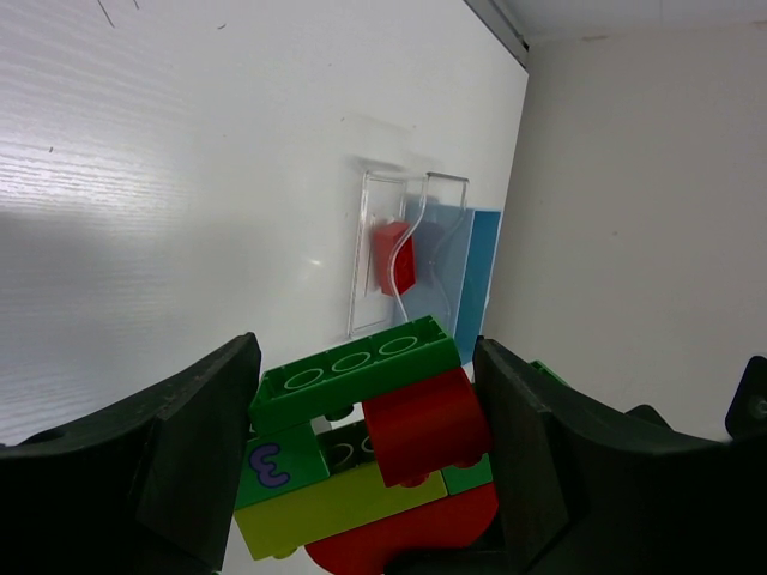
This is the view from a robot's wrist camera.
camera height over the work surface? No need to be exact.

0.25 m.

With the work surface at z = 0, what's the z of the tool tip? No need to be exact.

0.17 m.

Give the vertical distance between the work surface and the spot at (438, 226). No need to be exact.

0.04 m.

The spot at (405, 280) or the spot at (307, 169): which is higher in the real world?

The spot at (405, 280).

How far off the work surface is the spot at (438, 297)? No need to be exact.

0.05 m.

